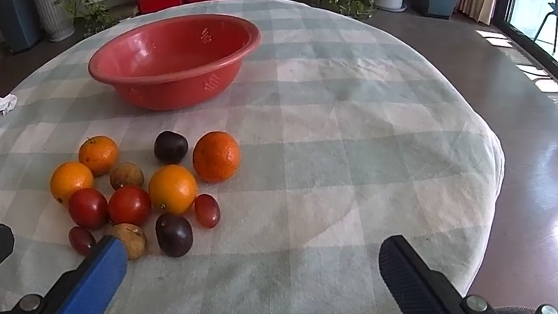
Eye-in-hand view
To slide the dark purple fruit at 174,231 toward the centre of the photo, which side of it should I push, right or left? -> Left
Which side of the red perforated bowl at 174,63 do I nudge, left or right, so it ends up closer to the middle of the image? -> Left
